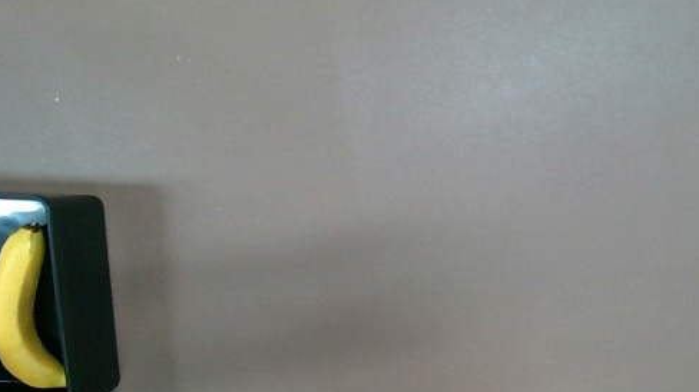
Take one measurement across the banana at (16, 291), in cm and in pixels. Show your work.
True size ≈ 16.0 cm
Edge pixels: (8, 237), (31, 386)
Size in the image = √((31 - 8)² + (386 - 237)²) = 151 px
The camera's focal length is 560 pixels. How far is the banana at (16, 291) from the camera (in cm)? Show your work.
Depth = focal length × true size / size in the image = 560 × 16.0 / 151 = 59.3 cm
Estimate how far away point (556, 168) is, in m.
0.567
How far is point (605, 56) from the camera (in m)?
0.540
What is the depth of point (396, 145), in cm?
56.7
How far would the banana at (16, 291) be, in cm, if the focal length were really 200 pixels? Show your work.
Depth = focal length × true size / size in the image = 200 × 16.0 / 151 = 21.2 cm
